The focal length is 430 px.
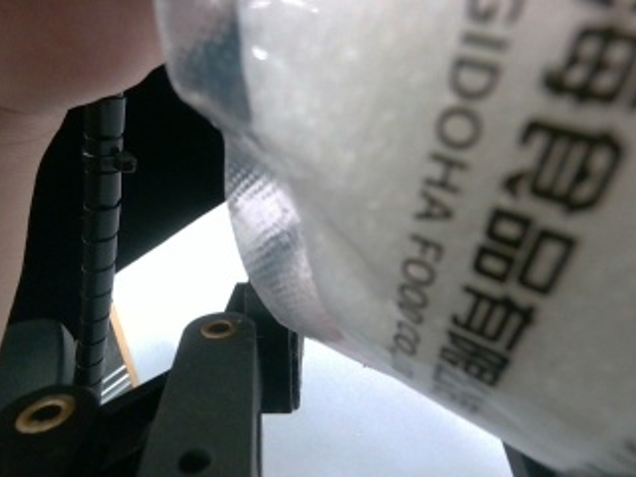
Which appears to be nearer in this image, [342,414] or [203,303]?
[342,414]

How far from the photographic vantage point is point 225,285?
350 millimetres

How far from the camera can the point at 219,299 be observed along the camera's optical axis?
0.342 meters

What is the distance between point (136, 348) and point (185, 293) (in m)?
0.056

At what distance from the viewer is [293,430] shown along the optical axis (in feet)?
0.808

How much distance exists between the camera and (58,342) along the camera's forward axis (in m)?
0.260

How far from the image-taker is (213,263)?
0.374m

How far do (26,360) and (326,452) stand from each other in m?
0.176

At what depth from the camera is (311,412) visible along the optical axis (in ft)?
0.819

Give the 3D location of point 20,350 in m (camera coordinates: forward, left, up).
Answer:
(0.252, 0.172, -0.065)

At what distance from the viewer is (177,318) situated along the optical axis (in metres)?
0.344

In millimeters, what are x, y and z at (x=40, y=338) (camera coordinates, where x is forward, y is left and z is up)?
(261, 166, -60)

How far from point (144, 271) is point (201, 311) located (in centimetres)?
9.8

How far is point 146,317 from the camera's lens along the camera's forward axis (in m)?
0.361

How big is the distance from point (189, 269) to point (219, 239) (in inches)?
1.47

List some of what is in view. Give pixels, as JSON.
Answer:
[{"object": "pouch", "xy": [523, 199]}]
